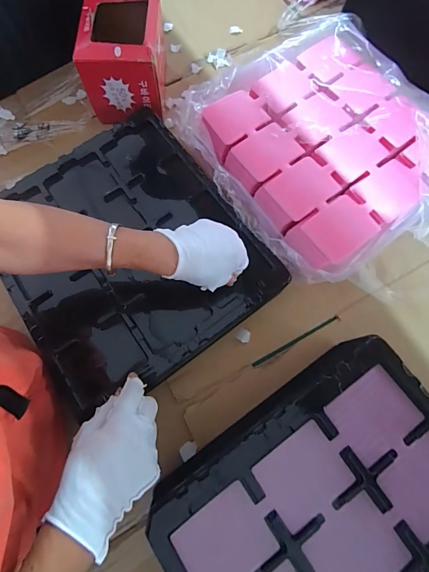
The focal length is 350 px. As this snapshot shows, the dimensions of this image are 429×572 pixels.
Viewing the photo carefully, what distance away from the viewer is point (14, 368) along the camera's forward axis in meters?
0.372

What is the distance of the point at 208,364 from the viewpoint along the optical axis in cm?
53.0

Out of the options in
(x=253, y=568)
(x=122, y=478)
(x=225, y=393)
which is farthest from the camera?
(x=225, y=393)

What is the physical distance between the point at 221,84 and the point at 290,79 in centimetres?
11.8

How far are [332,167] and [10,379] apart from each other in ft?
1.671

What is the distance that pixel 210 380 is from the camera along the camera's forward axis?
525 millimetres

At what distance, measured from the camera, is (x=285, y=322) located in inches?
21.33

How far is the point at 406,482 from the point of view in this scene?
0.413 metres

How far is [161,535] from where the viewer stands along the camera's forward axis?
0.383 meters

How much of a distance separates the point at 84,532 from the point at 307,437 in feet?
0.788

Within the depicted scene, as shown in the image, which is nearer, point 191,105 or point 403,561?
point 403,561

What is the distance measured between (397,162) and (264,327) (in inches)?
12.83

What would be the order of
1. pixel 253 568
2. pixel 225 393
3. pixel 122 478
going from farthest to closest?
pixel 225 393
pixel 253 568
pixel 122 478

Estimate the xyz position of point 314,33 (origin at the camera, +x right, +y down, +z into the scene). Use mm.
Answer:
(170, -440, 567)

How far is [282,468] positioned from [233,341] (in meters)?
0.176

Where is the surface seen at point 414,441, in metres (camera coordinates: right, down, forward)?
(0.215, 0.164, 0.422)

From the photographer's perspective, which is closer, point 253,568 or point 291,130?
point 253,568

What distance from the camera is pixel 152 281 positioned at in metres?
0.610

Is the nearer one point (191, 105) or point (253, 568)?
point (253, 568)

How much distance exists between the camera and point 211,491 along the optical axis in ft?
1.306

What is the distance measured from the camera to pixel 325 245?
1.684 ft

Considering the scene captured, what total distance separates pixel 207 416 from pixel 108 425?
189 millimetres

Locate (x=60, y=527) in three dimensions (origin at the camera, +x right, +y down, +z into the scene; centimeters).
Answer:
(-13.1, 19.7, 30.9)
